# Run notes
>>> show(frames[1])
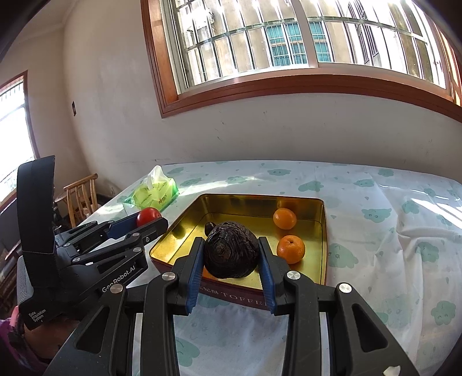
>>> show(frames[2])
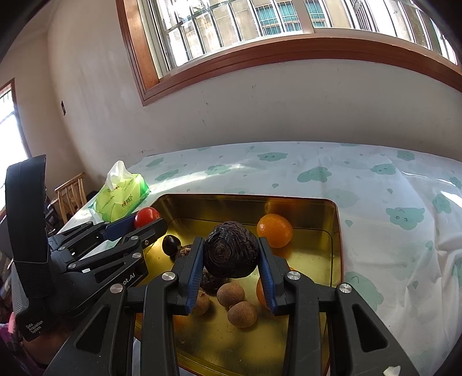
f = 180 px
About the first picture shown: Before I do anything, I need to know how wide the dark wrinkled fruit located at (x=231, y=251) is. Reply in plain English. 1.4 in wide.
